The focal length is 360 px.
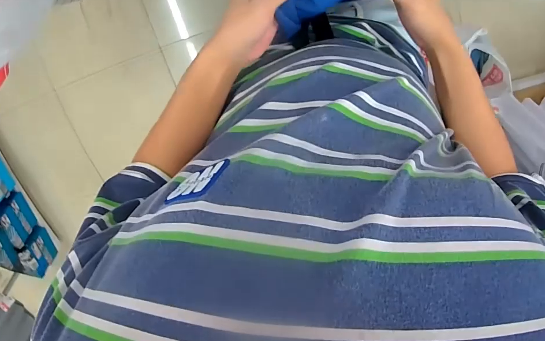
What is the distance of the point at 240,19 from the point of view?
1.095 feet

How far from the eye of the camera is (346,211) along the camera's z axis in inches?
8.81

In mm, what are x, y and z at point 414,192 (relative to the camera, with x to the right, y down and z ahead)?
(94, 17, 223)

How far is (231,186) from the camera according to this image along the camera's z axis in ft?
0.78

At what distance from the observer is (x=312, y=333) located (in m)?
0.17

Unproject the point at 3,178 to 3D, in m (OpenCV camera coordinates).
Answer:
(-1.557, 0.101, 1.634)

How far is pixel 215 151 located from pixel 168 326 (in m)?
0.17

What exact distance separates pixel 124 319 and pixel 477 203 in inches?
9.17

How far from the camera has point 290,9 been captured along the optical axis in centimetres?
36.0

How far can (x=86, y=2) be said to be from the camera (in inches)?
48.19

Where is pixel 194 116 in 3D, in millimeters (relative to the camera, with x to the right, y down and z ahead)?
(-86, -58, 380)

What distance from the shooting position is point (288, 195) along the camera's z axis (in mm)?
234

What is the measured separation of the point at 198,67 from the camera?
1.188ft

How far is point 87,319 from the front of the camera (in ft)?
0.61

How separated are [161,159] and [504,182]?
0.39 m
